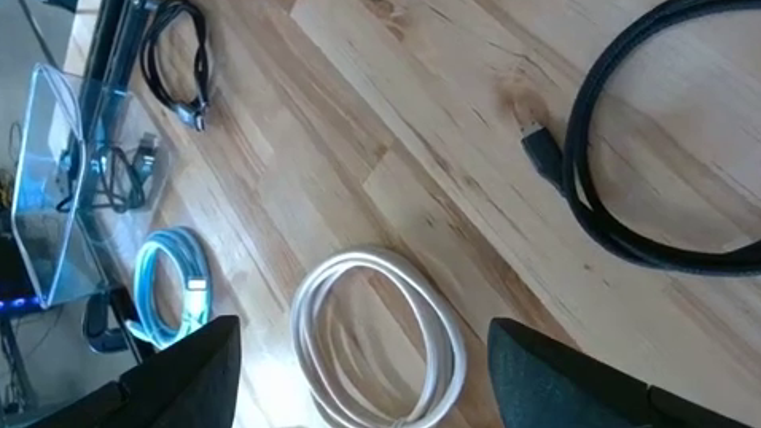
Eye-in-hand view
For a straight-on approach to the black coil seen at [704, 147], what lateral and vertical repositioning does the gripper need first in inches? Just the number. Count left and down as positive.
-6.0, -1.0
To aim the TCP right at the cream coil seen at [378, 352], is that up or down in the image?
down
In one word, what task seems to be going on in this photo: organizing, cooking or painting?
Organizing
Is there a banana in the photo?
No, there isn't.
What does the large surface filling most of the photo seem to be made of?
It seems to be made of wood.
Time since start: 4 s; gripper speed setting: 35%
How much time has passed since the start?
4 seconds have passed since the start.
